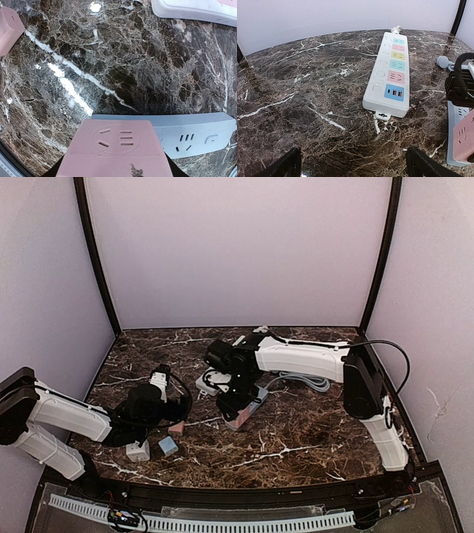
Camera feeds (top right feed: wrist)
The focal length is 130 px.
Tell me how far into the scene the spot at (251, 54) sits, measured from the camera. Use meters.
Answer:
0.393 meters.
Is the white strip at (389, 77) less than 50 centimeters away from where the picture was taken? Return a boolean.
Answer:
True
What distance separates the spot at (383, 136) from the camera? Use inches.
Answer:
7.5 inches.
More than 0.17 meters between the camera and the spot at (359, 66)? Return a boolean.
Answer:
True
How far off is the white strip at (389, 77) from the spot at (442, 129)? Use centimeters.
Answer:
14.7 centimeters.
